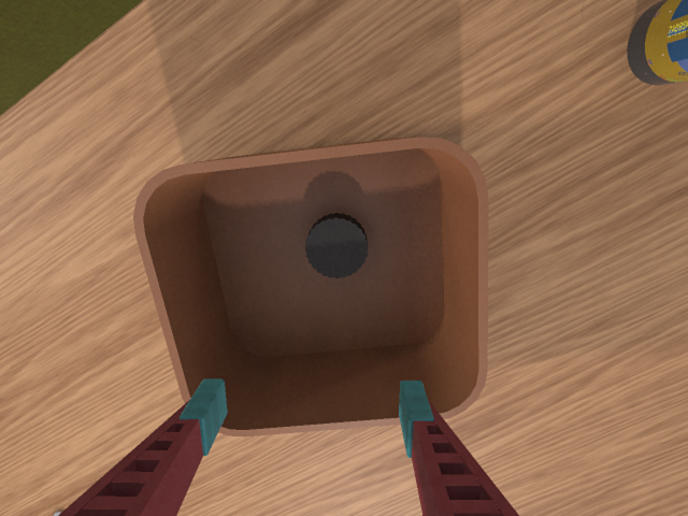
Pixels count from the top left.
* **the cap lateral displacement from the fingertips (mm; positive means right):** 3
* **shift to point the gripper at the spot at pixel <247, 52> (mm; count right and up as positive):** (-53, 130)
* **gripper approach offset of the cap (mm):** 149
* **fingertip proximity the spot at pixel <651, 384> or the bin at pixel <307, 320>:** bin
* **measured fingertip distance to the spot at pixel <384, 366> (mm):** 168
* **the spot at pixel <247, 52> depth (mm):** 235
